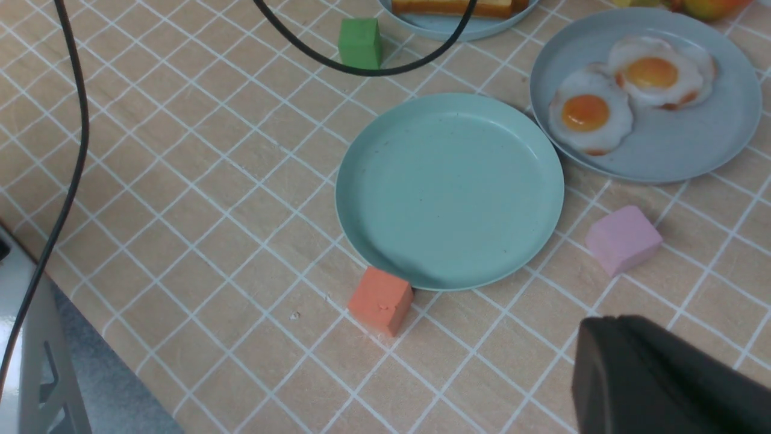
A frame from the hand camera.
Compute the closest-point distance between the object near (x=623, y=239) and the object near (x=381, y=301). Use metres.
Around 0.14 m

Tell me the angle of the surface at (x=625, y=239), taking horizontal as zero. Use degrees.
Around 1°

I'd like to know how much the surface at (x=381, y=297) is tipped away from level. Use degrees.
Around 3°

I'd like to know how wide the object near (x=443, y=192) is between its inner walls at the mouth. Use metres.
Around 0.18 m

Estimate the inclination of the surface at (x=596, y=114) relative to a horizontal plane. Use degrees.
Around 7°

